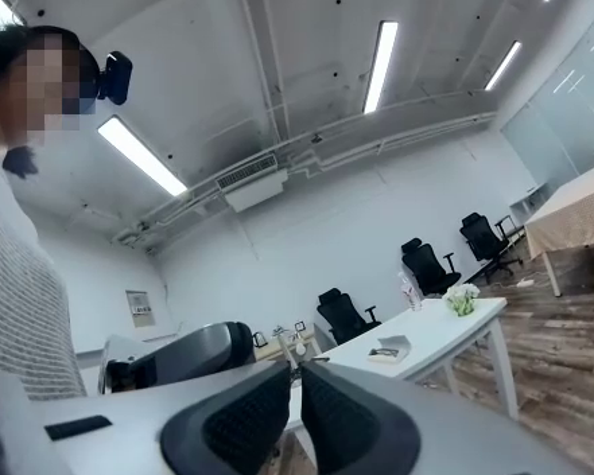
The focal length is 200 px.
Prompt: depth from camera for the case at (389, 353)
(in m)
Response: About 0.616 meters from the camera.

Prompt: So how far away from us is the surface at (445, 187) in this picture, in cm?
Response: Roughly 324.3 centimeters.

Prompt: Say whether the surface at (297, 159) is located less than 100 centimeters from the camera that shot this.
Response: nope

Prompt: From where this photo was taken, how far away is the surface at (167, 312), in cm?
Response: Close to 287.5 centimeters.

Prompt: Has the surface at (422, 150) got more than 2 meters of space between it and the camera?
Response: yep

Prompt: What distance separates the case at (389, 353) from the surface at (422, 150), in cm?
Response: About 410.8 centimeters apart.

